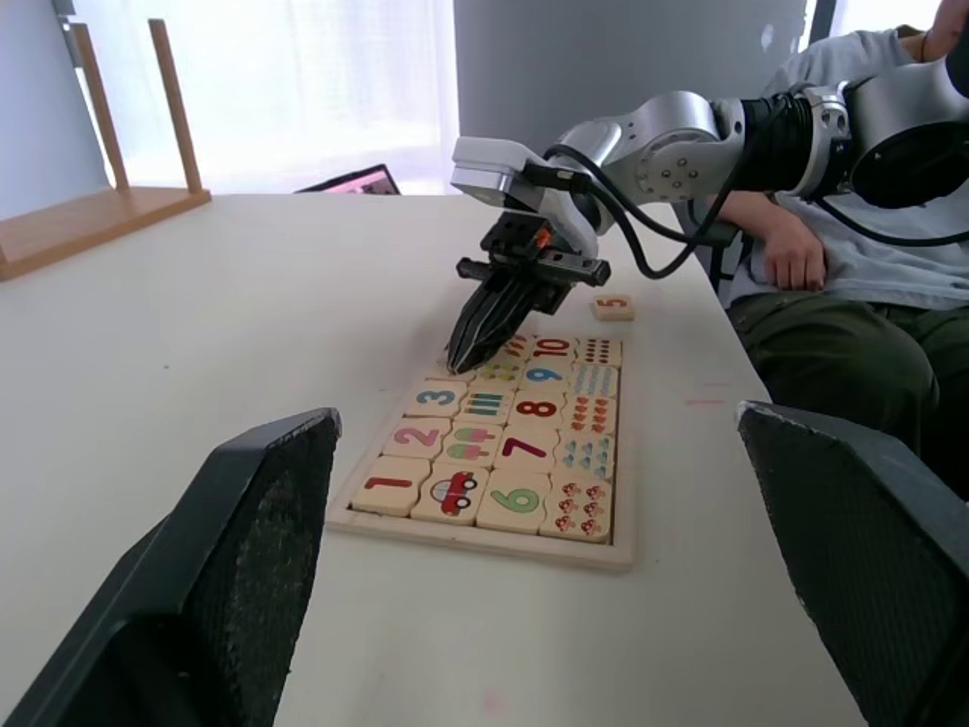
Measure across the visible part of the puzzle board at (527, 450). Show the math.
Physical size ~ 12.2 cm
Opposite edges: (370, 447), (616, 453)
Apparent size = sqrt((616 - 370)**2 + (453 - 447)**2) = 246 px
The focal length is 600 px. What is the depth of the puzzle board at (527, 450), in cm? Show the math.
Depth = focal length * physical size / apparent size = 600 * 12.2 / 246 = 29.8 cm
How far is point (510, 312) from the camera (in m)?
0.367
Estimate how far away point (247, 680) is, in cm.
6.5
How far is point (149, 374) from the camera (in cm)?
37.8
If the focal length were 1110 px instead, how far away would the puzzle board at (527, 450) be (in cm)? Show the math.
Depth = focal length * physical size / apparent size = 1110 * 12.2 / 246 = 55.0 cm
